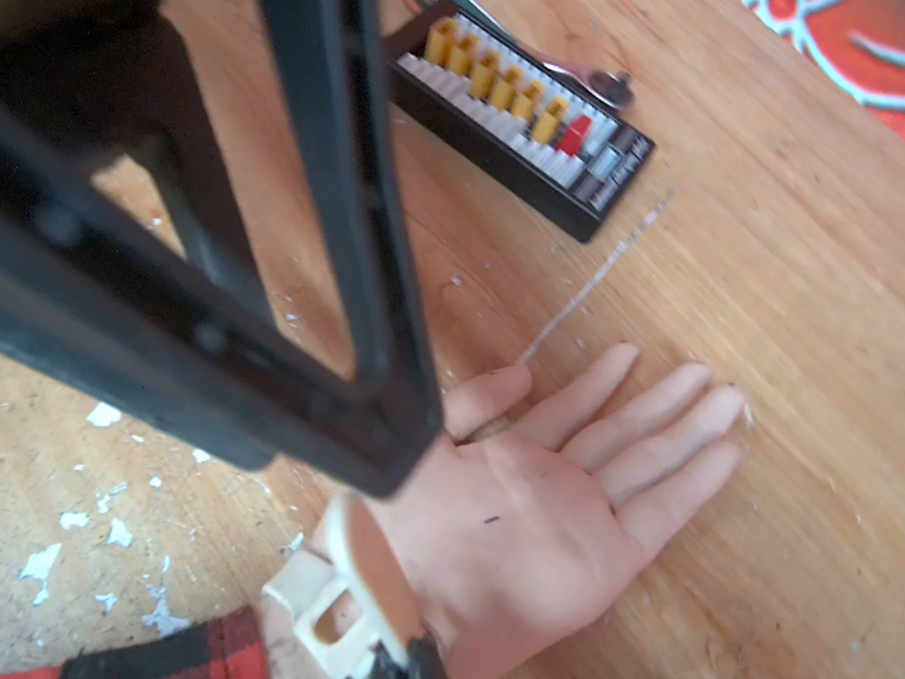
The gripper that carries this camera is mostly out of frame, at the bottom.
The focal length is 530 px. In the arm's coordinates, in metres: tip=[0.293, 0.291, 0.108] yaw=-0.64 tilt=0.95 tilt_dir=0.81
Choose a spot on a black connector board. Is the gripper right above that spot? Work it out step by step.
Black connector board: at (547, 141)
Where the gripper would land: (364, 673)
Gap right in the image ≈ 0.079 m
Gap up in the image ≈ 0.222 m
Image right, in the arm's axes = (cos(yaw), sin(yaw)) = (cos(-0.64), sin(-0.64)) = (0.802, -0.597)
Image up, in the arm's axes = (-sin(yaw), cos(yaw)) = (0.597, 0.802)
Move = gap right * image right + gap up * image up = 0.079 * (0.802, -0.597) + 0.222 * (0.597, 0.802) = (0.196, 0.131) m
Goal = tip + move = (0.293, 0.291) + (0.196, 0.131) = (0.489, 0.422) m
Length of the move = sqrt(0.196^2 + 0.131^2) = 0.236 m
Lined up (within 0.02 m)? 0.236 >= 0.02, so no
